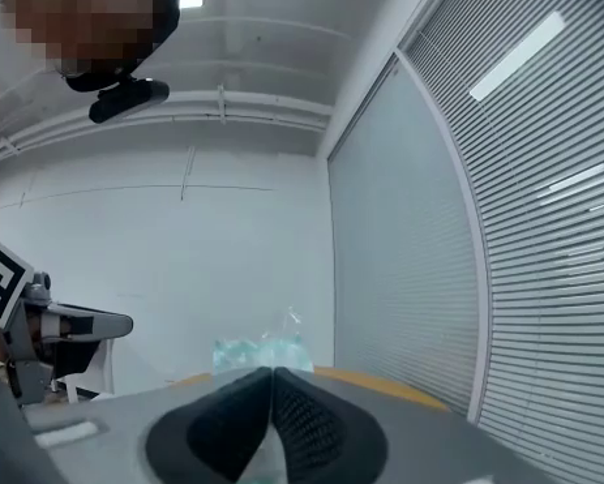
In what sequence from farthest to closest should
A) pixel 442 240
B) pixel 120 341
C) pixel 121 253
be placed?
pixel 121 253 → pixel 120 341 → pixel 442 240

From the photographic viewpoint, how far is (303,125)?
1.879 m

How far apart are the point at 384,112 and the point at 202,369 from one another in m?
2.289

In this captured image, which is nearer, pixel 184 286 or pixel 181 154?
pixel 184 286

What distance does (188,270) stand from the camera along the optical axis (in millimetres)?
1524

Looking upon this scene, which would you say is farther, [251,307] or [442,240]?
[251,307]

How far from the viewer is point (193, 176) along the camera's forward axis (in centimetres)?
177.8

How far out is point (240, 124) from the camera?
6.904ft

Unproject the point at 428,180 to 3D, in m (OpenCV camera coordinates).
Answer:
(0.545, -0.274, 0.791)

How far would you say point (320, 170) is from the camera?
201.9cm

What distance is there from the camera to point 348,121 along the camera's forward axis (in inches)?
56.40

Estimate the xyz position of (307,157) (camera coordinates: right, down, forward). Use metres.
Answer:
(0.070, -0.944, 2.159)

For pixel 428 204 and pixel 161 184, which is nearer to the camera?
pixel 428 204

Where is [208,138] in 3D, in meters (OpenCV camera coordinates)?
(-0.995, -1.174, 1.945)

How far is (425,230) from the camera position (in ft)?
2.605

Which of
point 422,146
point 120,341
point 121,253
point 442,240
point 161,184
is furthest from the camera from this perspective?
point 161,184

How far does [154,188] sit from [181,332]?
1431 mm

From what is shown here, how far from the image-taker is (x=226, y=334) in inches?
57.04

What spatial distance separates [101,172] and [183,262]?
1556 millimetres

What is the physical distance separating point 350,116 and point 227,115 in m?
1.098

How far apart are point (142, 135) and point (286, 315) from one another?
2.580 metres

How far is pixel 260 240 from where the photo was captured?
5.731 ft

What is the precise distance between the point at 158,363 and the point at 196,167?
192.5 centimetres
